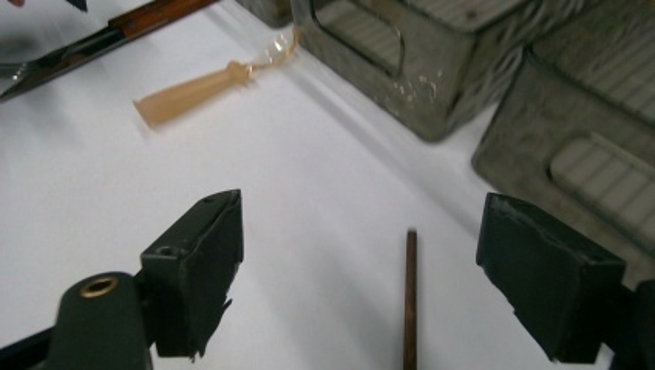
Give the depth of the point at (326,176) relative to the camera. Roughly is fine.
Close to 20 centimetres.
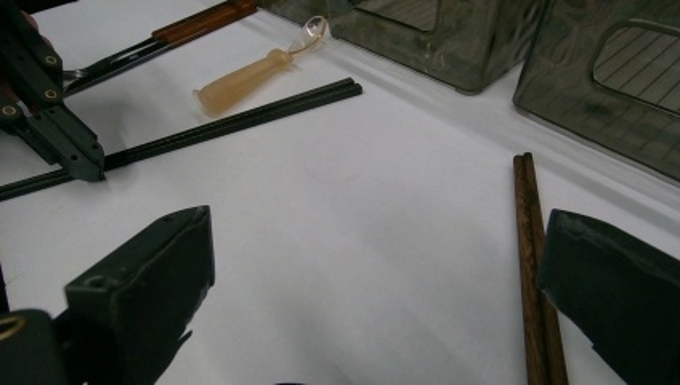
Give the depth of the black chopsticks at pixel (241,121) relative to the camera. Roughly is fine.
Close to 23 centimetres.
